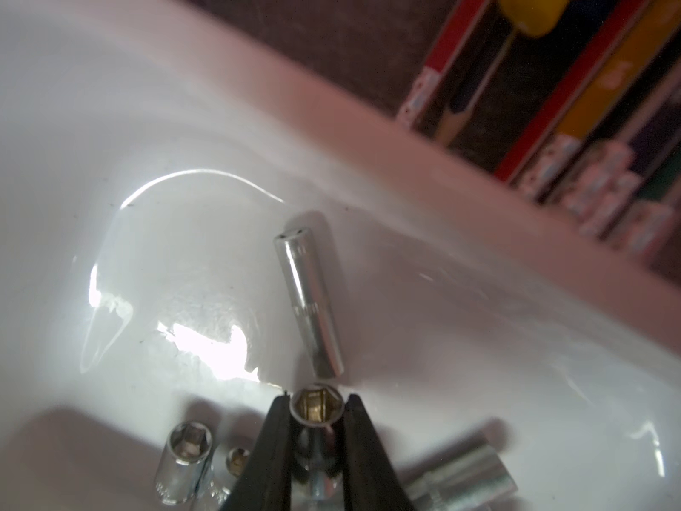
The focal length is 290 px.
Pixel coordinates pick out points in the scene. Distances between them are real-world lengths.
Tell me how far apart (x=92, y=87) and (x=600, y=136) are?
0.404 feet

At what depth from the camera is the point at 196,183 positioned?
8.1cm

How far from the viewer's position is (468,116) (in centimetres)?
8.1

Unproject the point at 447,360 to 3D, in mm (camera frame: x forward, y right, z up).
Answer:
(107, 38, -35)

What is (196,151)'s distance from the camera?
8.0 centimetres

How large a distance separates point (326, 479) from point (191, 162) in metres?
0.093

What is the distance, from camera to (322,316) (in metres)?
0.093

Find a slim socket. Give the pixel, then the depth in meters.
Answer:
[309, 305], 0.090 meters

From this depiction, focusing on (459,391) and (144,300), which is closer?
(144,300)

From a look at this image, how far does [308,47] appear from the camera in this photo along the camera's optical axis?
8.2 cm

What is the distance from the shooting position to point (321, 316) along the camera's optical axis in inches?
3.64

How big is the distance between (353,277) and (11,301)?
0.112 metres

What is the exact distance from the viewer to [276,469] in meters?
0.065

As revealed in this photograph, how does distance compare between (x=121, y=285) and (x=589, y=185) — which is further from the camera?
(x=121, y=285)

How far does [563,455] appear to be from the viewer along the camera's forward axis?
12.1 cm

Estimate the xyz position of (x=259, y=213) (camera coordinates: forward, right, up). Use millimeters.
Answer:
(87, -25, 12)

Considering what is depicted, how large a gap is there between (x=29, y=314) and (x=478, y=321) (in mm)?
152
